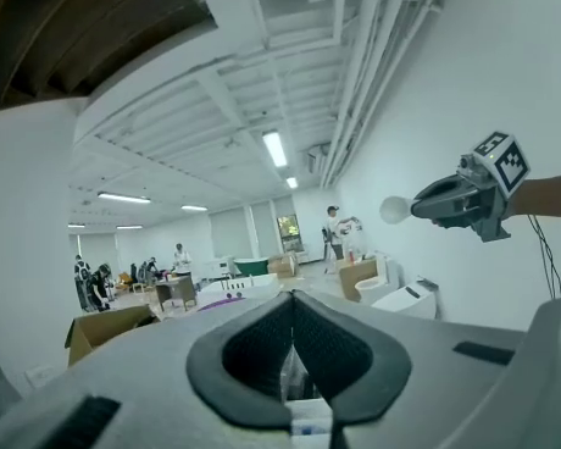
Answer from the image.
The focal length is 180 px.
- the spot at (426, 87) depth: 3 feet
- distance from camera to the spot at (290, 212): 17 feet
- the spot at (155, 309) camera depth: 13 feet
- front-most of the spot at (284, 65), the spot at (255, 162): the spot at (284, 65)
